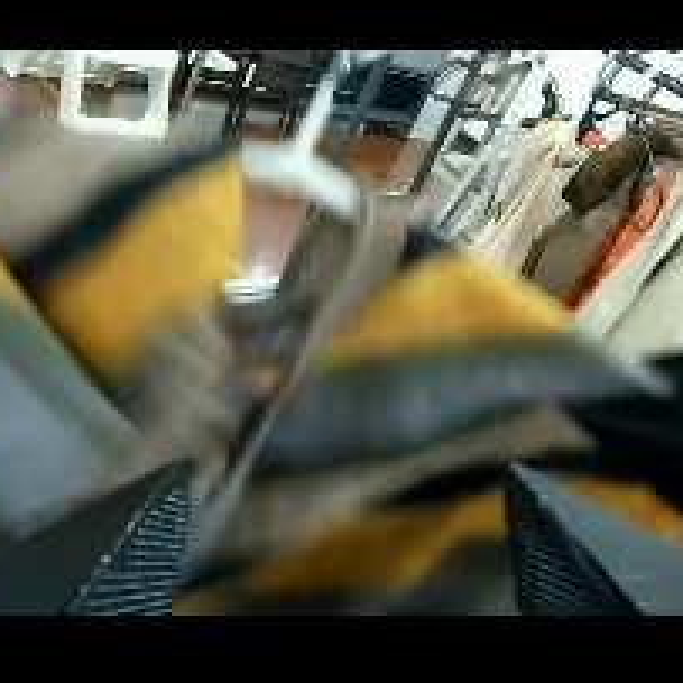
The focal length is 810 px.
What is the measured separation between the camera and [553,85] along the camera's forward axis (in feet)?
4.812

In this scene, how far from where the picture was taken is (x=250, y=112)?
167.16 inches

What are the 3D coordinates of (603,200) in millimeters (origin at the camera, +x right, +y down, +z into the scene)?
(399, -216, 1245)

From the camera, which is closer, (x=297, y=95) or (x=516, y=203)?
(x=516, y=203)

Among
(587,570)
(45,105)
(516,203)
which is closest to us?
(587,570)

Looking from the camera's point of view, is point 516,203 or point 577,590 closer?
point 577,590

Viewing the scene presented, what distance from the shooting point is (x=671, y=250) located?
1072mm

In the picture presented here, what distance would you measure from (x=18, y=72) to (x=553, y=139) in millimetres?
2750

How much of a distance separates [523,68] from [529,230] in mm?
343

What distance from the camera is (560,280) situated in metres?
1.316

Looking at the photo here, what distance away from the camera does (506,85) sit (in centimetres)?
150.9

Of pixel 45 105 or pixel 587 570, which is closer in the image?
pixel 587 570

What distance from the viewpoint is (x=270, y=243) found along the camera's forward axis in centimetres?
297.7

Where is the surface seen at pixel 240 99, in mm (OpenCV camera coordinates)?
(-510, -1226, 4065)

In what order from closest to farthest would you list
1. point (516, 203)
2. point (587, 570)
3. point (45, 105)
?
point (587, 570), point (516, 203), point (45, 105)

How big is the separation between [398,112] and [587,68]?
8.460 ft

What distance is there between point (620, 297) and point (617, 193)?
20.9cm

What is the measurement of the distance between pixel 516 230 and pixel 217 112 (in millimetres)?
2973

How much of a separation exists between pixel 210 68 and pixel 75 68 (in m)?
0.848

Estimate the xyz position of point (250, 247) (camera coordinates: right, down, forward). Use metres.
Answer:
(-0.325, -0.337, 2.879)

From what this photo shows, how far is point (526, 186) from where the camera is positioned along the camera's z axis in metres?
1.331

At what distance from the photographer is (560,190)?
133.0 centimetres

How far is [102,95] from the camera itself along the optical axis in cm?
346.7
